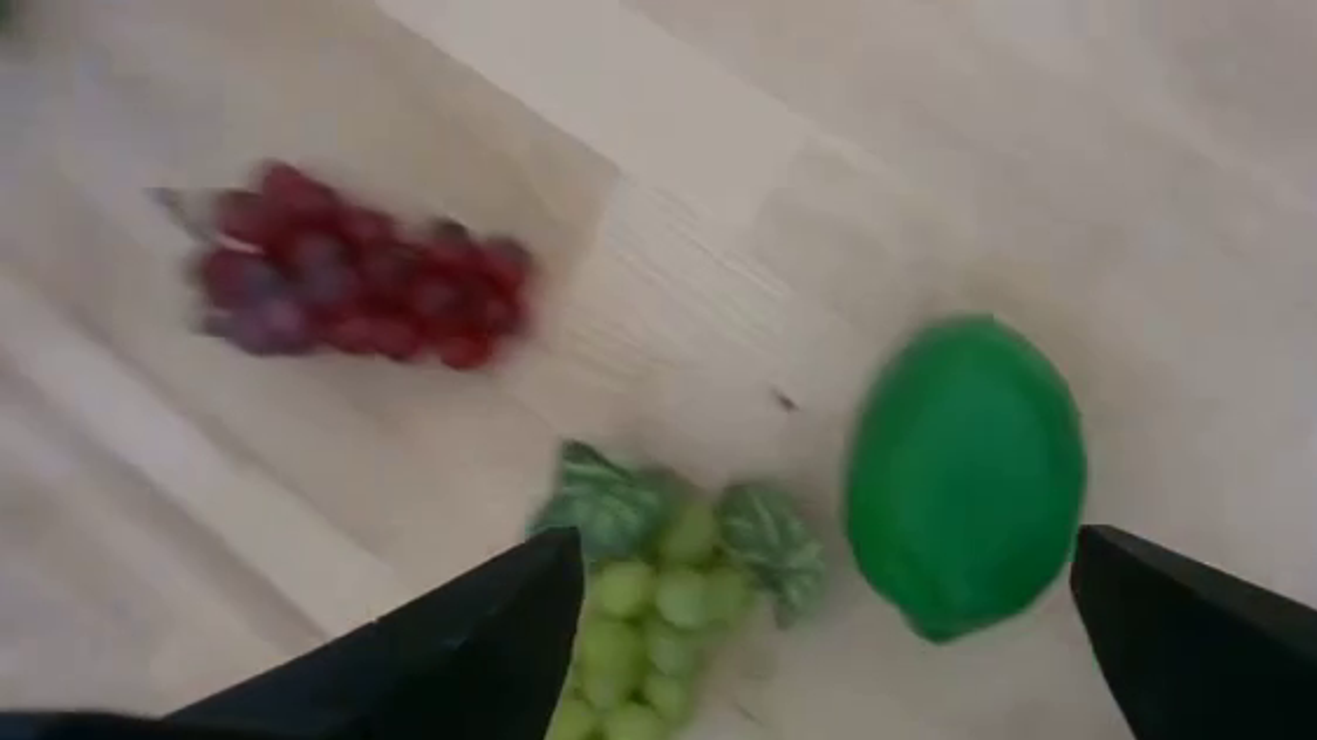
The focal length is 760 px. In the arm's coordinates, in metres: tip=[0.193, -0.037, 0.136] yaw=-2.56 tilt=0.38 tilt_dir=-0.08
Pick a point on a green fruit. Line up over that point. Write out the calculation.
Green fruit: pixel (966, 481)
Going straight down, the gripper lands at: (900, 457)
Error right in the image ≈ 0.018 m
Error up in the image ≈ -0.004 m
Image right, in the arm's axes = (cos(yaw), sin(yaw)) = (cos(-2.56), sin(-2.56)) = (-0.836, -0.549)
Image up, in the arm's axes = (-sin(yaw), cos(yaw)) = (0.549, -0.836)
Move = error right × image right + error up × image up = 0.018 × (-0.836, -0.549) + (-0.004) × (0.549, -0.836) = (-0.017, -0.007) m
Target = tip + move = (0.193, -0.037) + (-0.017, -0.007) = (0.176, -0.044) m
Distance to move = √((-0.017)² + (-0.007)²) = 0.018 m
Lined up already (within 0.02 m)? 0.018 < 0.02, so yes
